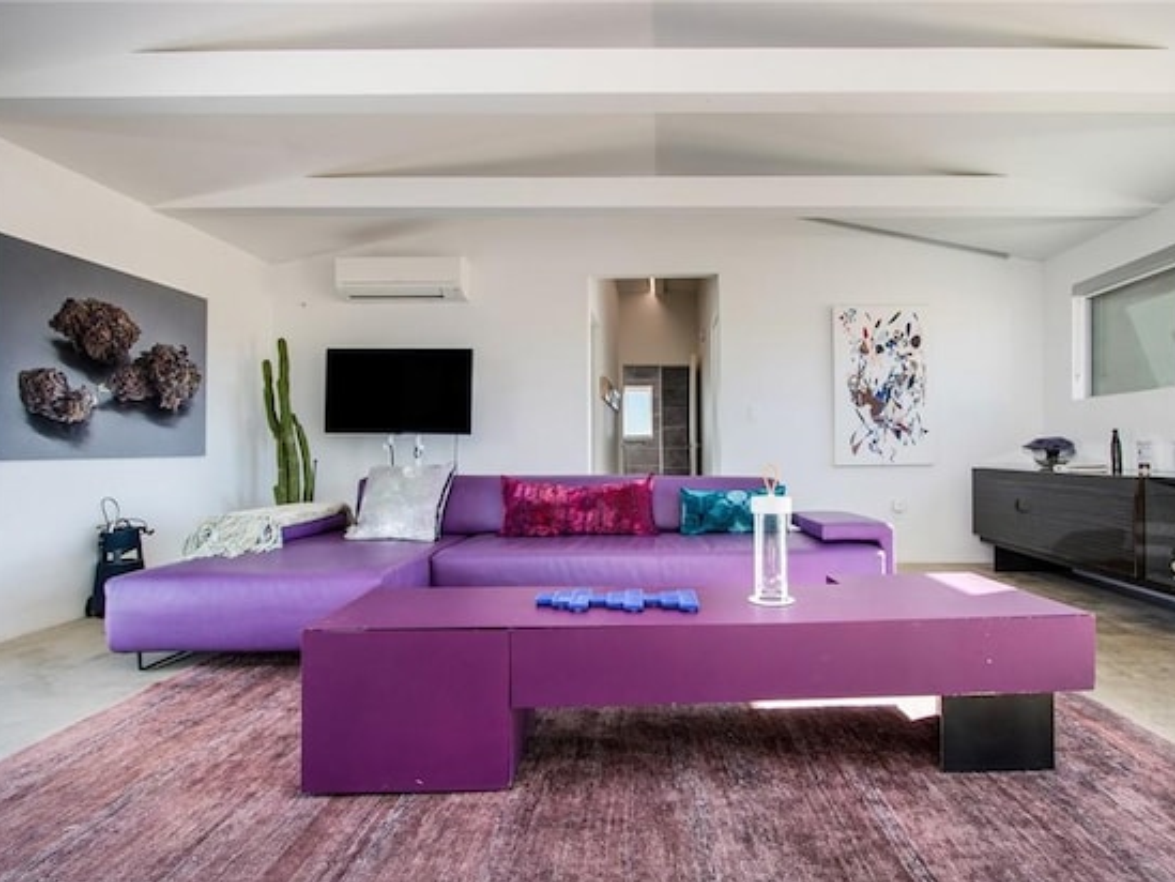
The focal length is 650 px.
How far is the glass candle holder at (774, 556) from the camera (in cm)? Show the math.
Endpoints: (771, 493), (771, 606)
True span ≈ 32.9 cm
Apparent span = 606 − 493 = 113 px
Depth = focal length × true span / apparent span = 650 × 32.9 / 113 = 189.2 cm
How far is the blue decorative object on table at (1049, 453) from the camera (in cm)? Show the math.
Endpoints: (1022, 448), (1076, 448)
True span ≈ 36.3 cm
Apparent span = 1076 − 1022 = 54 px
Depth = focal length × true span / apparent span = 650 × 36.3 / 54 = 436.9 cm
